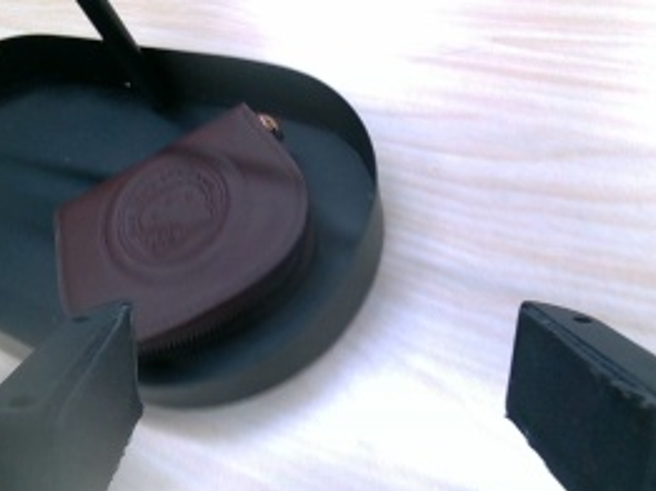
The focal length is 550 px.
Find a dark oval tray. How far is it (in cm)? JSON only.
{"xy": [26, 121], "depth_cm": 32.1}
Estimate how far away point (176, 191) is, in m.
0.22
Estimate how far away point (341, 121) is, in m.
0.23
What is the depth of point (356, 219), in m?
0.23
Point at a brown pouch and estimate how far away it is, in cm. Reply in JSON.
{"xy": [184, 241], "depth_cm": 21.0}
